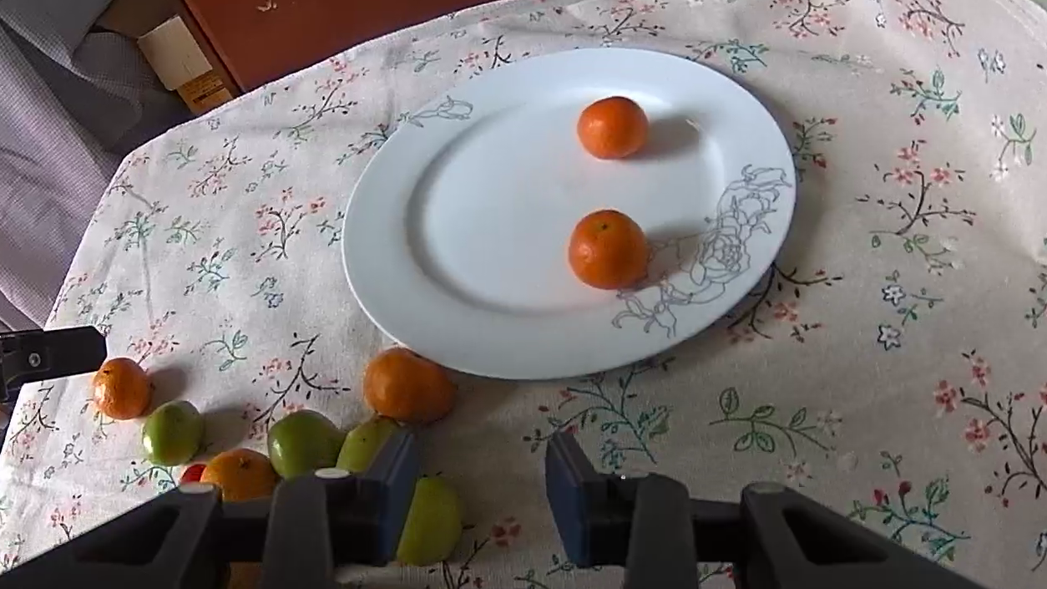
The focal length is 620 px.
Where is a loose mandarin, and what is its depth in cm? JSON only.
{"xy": [406, 384], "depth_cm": 21.9}
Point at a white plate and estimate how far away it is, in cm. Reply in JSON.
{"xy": [485, 205], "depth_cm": 28.6}
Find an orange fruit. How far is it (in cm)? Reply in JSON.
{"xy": [238, 474], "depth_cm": 21.5}
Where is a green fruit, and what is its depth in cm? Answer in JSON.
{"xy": [304, 443], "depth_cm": 21.6}
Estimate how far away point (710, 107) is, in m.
0.273
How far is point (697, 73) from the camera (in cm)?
28.6
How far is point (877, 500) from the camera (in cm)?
15.9
